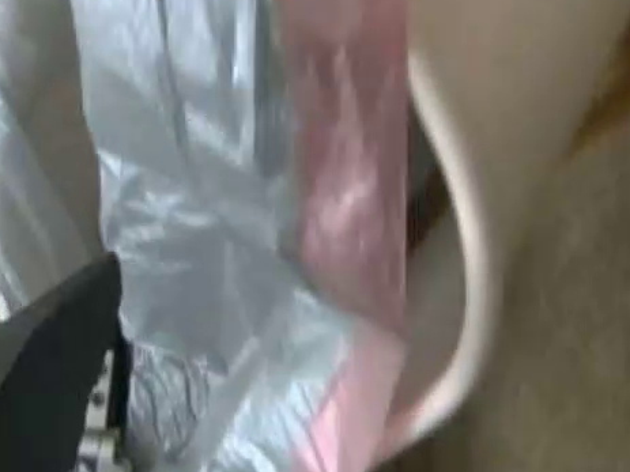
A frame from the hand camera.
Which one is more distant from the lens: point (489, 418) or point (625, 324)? Point (489, 418)
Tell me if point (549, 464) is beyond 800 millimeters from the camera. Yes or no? No
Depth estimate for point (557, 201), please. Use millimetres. ~671 millimeters
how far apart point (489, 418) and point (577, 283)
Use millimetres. ~154 millimeters
